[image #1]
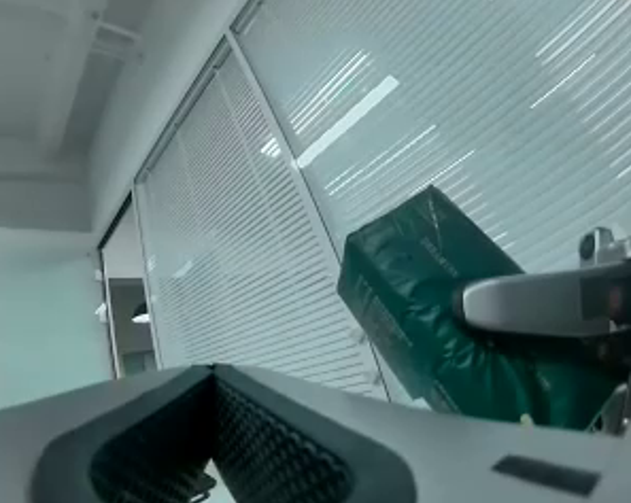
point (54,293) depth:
1.78 meters
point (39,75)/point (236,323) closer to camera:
Point (236,323)
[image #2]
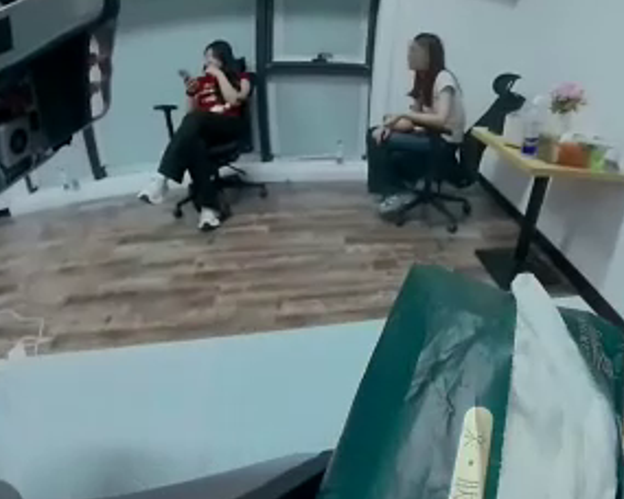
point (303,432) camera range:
0.30 meters
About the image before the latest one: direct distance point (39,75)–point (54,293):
1.70 meters
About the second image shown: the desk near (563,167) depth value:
1.04 meters
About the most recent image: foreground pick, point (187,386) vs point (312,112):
Point (187,386)
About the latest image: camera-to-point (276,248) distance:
2.04 meters
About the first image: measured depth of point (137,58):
1.68 meters
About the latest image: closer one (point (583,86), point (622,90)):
Point (622,90)
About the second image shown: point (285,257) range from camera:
1.95 meters
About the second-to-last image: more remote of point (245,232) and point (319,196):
Point (245,232)
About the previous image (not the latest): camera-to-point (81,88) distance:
1.85 meters
